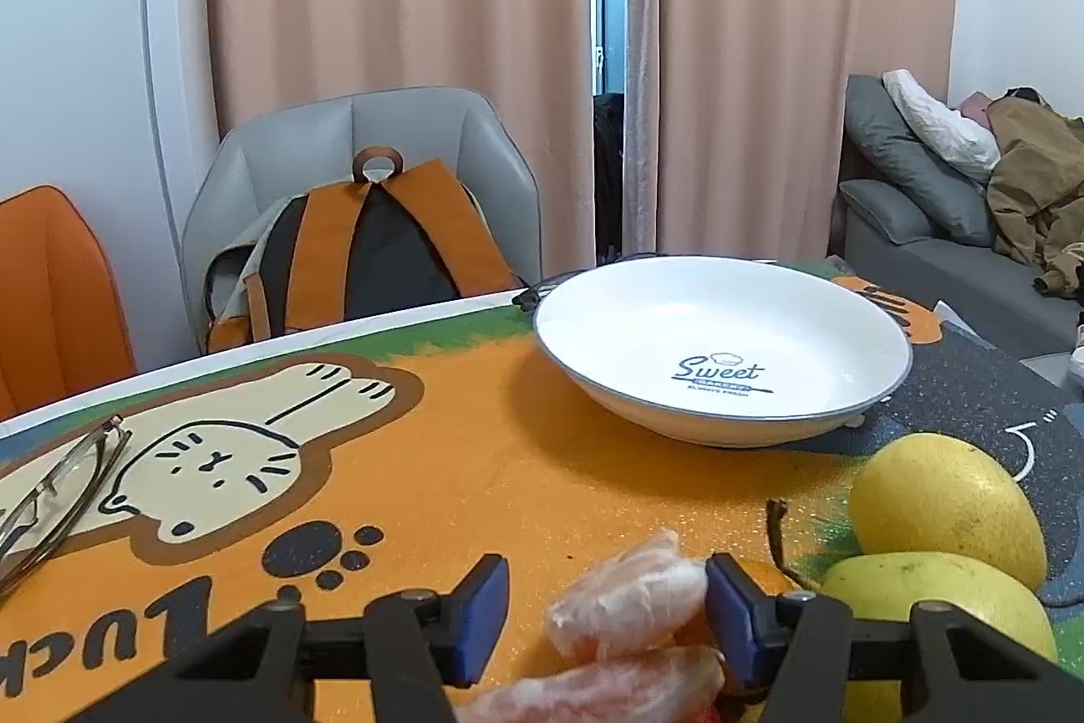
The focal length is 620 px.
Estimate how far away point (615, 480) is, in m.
0.277
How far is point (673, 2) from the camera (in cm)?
133.7
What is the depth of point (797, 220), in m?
1.918
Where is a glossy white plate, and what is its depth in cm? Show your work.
Location: (883, 343)
Opposite edges: (536, 337), (910, 368)
Apparent span = √((910 − 536)² + (368 − 337)²) = 375 px
Real span ≈ 18.7 cm
Distance = focal length × real span ÷ apparent span = 620 × 18.7 ÷ 375 = 30.9 cm
